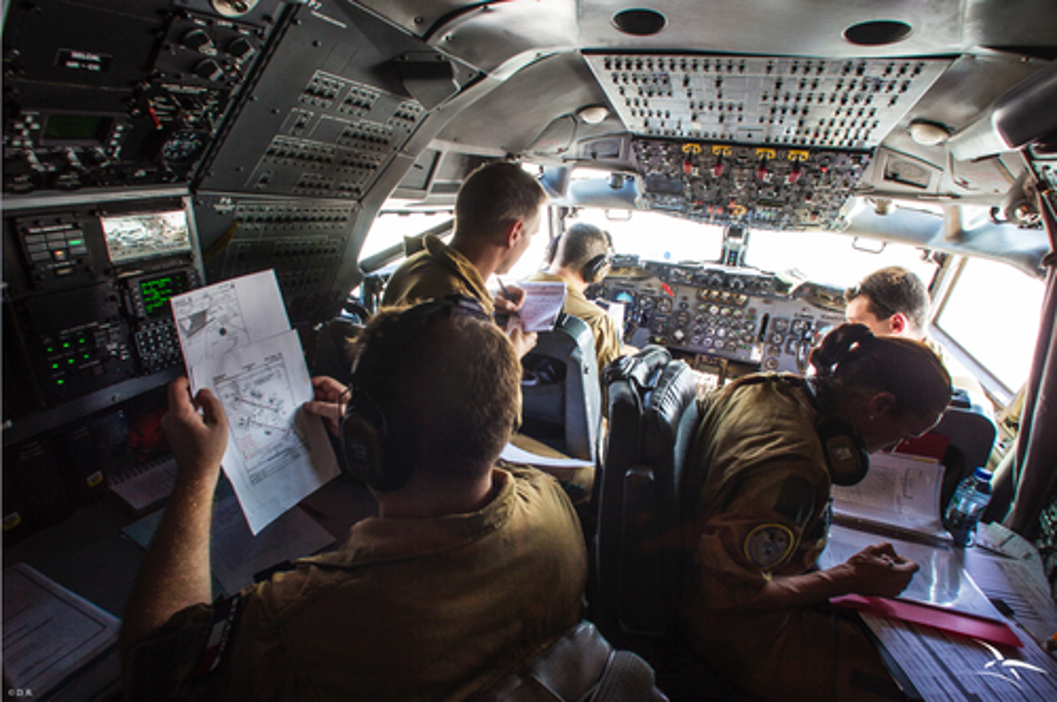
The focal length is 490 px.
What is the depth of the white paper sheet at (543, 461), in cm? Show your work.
Edges: (503, 447), (593, 467)
Physical size ≈ 30.0 cm
Apparent size = √((593 − 503)² + (467 − 447)²) = 92 px
Distance = focal length × physical size / apparent size = 490 × 30.0 / 92 = 159.8 cm
